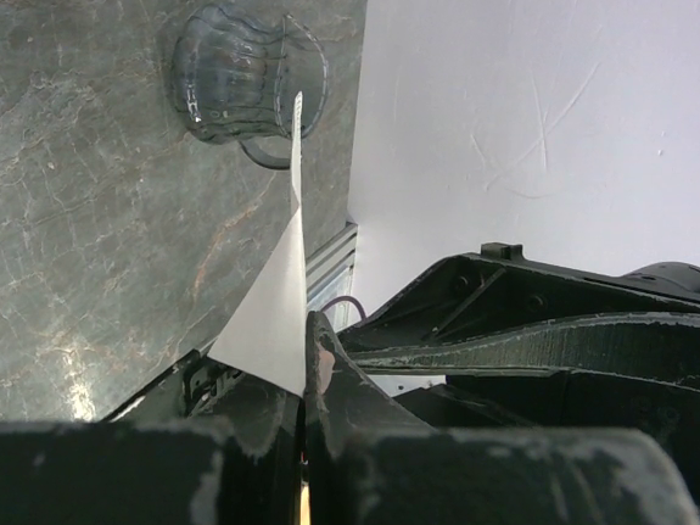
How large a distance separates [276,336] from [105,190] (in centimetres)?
30.1

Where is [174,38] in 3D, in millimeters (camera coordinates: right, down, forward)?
(-130, -167, 378)

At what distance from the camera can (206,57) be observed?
363 mm

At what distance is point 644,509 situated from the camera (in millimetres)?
31

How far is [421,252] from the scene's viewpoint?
0.81m

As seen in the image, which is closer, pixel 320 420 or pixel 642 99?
pixel 320 420

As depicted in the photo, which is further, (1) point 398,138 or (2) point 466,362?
(1) point 398,138

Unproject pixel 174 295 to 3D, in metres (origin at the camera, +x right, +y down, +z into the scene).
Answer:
(-0.160, 0.030, 0.470)

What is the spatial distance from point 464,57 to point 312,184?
24.7 centimetres

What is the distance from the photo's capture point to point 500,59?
647 millimetres

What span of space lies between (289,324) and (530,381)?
0.385 feet

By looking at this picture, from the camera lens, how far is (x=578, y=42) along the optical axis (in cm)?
60.9

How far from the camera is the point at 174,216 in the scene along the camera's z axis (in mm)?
438

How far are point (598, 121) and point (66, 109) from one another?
22.51 inches

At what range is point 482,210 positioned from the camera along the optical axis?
0.74m

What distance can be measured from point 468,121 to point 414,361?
1.927 ft

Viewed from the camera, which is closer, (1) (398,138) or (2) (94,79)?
(2) (94,79)

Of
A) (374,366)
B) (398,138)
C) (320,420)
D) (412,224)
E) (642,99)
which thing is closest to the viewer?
(320,420)

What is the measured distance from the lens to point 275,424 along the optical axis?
7.1cm

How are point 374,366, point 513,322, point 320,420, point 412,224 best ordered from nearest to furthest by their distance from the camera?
point 320,420, point 374,366, point 513,322, point 412,224

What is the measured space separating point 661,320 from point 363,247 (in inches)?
27.21

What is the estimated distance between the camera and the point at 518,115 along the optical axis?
667 millimetres

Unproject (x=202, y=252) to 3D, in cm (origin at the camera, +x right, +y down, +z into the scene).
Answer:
(-14.0, -0.9, 49.1)
